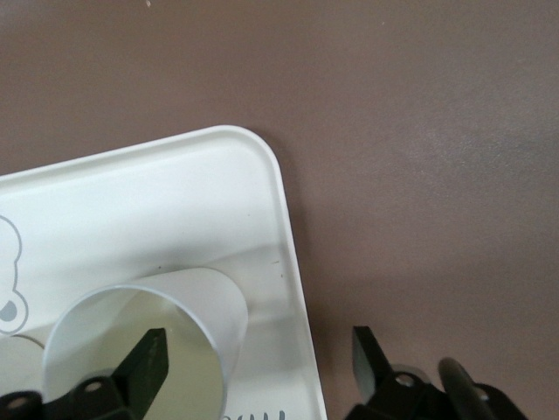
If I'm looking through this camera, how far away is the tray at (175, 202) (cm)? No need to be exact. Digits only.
21
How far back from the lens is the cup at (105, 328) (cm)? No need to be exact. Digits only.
17
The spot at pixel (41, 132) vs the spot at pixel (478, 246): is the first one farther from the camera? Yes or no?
yes
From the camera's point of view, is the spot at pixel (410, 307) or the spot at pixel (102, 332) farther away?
spot at pixel (410, 307)
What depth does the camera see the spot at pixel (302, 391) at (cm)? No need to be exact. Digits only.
20
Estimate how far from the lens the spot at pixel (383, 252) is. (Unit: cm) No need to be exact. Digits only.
20
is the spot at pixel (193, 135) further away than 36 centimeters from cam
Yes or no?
no
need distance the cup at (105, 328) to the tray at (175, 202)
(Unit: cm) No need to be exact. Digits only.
8
